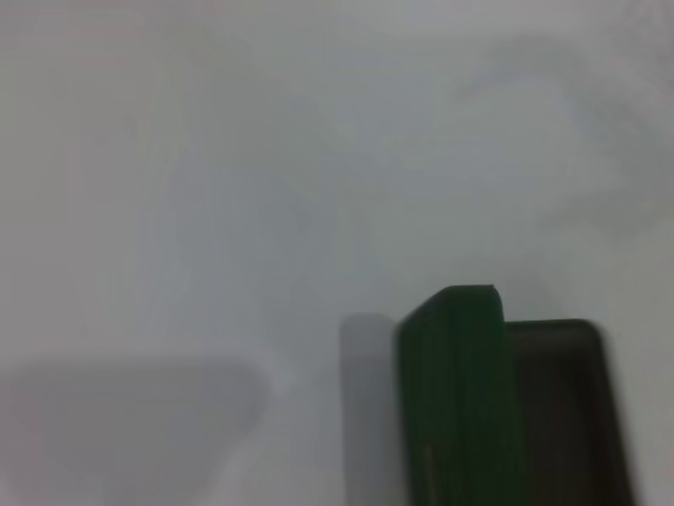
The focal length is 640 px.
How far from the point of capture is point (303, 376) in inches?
10.10

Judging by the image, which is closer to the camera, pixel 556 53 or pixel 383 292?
pixel 383 292

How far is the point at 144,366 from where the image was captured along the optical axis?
0.846 feet

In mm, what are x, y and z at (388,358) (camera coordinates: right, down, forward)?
(23, 41, 259)

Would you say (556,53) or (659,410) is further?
(556,53)

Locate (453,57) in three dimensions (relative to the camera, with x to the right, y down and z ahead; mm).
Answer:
(57, -93, 301)

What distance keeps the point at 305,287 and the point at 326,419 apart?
54 mm

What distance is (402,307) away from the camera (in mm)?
266

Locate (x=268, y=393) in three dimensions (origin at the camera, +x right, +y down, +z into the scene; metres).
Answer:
(-0.025, 0.054, 0.255)

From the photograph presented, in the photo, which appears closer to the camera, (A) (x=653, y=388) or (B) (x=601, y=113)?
(A) (x=653, y=388)

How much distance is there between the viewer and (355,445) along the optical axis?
0.816ft

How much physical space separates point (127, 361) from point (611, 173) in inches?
8.68

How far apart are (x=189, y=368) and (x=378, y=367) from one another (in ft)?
0.249

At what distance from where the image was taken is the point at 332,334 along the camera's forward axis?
26.2 cm

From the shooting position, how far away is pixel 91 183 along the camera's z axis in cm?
28.4

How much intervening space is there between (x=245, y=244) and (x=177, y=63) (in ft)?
0.314

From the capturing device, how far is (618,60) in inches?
11.86

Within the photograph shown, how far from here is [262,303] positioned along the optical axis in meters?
0.266

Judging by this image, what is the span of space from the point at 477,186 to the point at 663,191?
0.080 metres

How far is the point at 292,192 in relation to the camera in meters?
0.281

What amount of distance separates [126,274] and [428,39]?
6.85 inches
